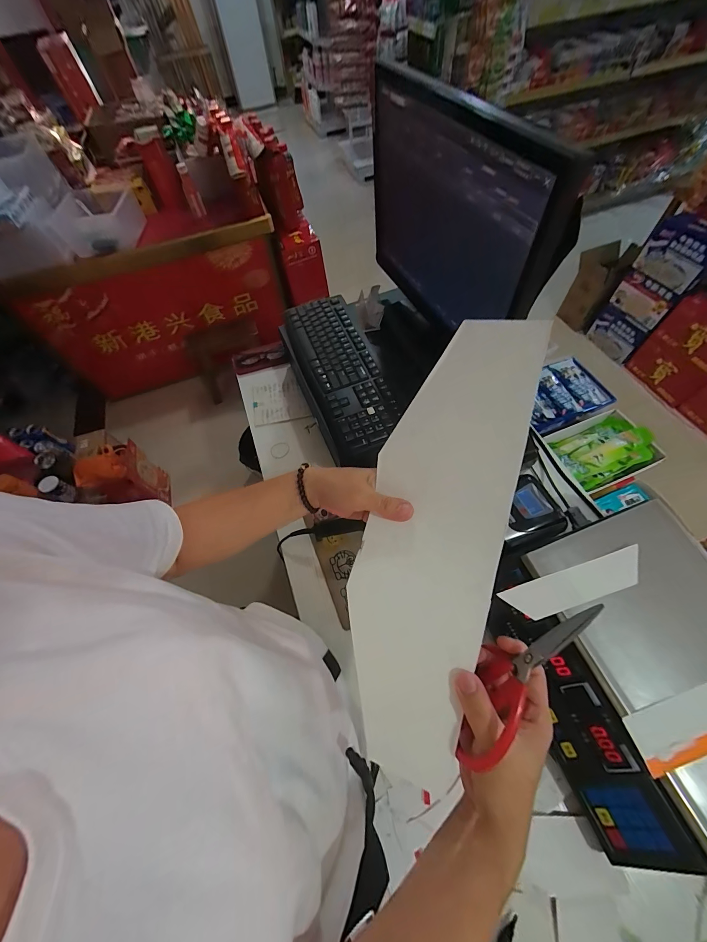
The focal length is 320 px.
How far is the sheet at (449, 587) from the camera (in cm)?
28.6
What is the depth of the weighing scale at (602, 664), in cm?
42.2
